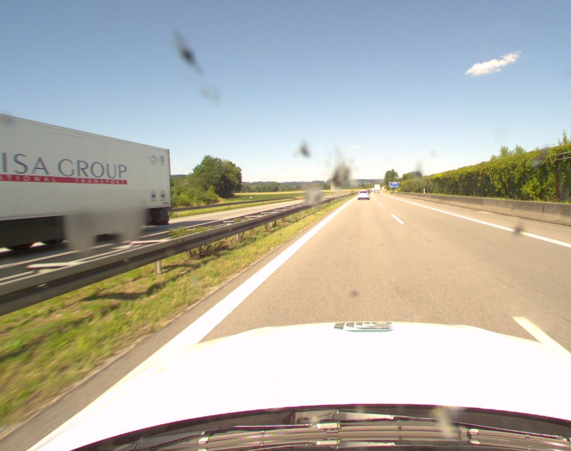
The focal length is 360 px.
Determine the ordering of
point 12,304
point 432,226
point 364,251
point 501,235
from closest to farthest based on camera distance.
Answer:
point 12,304, point 364,251, point 501,235, point 432,226

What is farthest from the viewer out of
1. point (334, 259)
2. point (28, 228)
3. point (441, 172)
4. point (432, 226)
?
point (441, 172)

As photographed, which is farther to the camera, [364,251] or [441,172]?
[441,172]

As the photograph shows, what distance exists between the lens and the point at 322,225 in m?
15.6

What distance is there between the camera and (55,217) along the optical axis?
512 inches

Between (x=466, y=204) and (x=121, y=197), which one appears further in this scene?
(x=466, y=204)

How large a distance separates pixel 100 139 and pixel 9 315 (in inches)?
484

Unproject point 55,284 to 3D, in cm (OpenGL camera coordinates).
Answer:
(-238, -59, -455)

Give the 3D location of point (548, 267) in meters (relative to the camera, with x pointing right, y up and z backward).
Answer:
(5.03, -0.85, -6.10)

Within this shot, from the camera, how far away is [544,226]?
1206cm

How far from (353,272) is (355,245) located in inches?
128

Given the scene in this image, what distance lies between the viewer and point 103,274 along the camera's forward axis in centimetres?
536

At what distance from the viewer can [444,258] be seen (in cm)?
753

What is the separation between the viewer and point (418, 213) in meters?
21.0

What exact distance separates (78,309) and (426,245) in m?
7.49

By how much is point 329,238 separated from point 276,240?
1.85 metres

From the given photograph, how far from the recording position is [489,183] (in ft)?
83.8

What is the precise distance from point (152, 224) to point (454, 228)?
13607 mm

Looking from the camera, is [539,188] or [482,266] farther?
[539,188]

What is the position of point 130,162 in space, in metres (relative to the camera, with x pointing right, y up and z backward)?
(-6.29, 2.75, -16.68)

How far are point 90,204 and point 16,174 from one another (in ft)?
9.34

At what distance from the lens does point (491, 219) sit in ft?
50.9

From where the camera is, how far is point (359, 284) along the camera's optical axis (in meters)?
5.95
